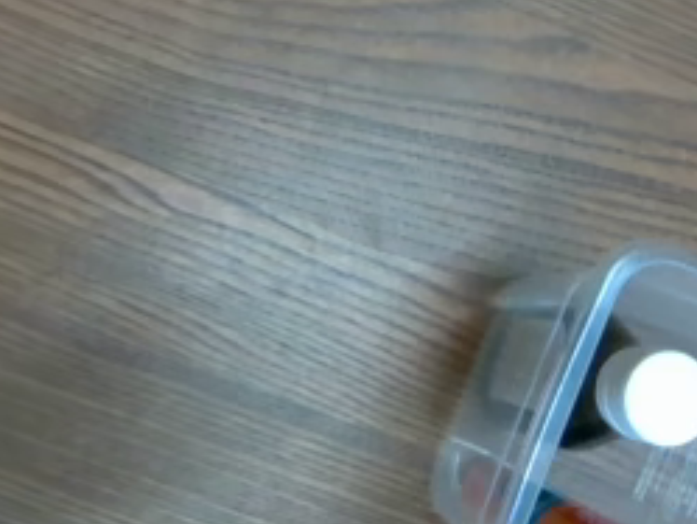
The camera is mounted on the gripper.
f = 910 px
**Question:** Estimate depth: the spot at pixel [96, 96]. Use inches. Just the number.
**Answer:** 14.1

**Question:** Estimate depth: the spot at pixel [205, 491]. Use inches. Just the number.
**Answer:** 14.5

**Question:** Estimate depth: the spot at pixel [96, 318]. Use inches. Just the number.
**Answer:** 14.1

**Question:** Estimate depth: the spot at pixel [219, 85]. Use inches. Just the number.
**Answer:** 14.6

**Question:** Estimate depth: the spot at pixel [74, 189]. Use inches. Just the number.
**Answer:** 14.0

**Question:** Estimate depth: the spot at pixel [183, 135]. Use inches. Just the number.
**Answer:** 14.5

